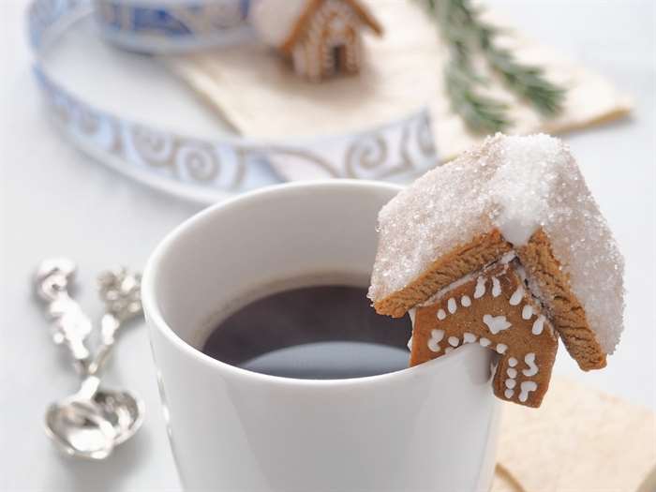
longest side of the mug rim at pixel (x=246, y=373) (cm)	7.9
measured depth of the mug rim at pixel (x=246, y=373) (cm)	29.8
